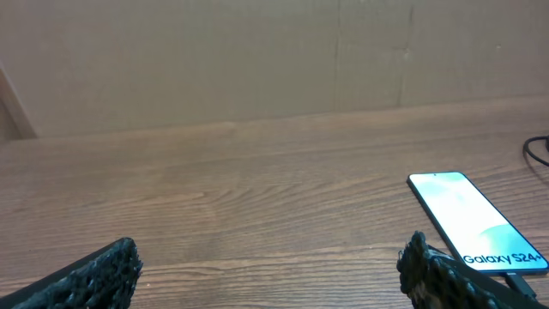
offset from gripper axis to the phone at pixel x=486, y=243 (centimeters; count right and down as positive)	[21.7, 13.3]
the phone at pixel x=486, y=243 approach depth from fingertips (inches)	5.6
